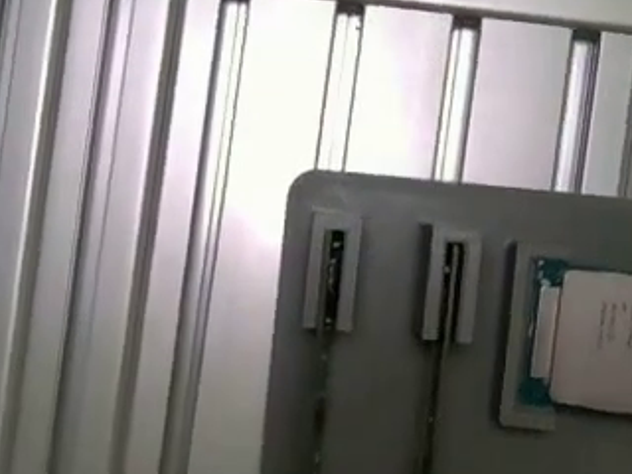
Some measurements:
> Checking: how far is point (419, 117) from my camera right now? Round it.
26 cm
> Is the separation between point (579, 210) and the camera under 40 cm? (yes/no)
Yes
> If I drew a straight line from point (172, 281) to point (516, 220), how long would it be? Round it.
12 cm
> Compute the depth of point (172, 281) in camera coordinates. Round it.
26 cm
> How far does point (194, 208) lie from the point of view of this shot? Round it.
27 cm
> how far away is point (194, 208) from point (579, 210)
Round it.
13 cm
